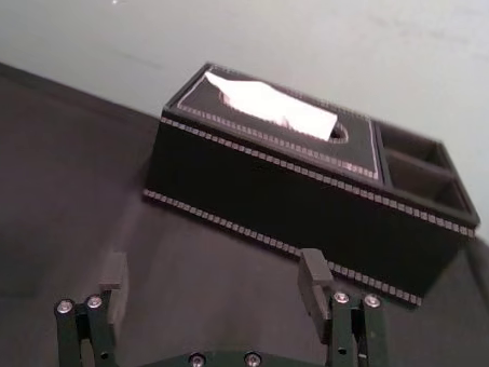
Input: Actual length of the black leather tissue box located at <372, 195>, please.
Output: 237 mm.
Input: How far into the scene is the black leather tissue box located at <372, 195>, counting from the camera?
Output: About 304 mm from the camera.
